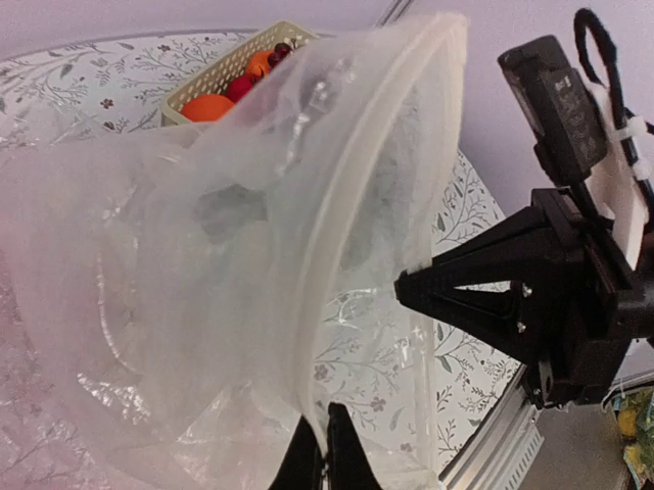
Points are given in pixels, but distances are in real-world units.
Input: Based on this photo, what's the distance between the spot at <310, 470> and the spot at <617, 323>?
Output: 11cm
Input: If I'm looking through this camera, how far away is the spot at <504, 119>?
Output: Looks like 62cm.
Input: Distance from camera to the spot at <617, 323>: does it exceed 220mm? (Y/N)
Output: N
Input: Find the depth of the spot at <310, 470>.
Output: Around 6cm.
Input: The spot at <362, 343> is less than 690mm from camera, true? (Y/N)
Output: Y
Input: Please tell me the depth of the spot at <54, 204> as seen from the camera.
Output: Approximately 26cm.
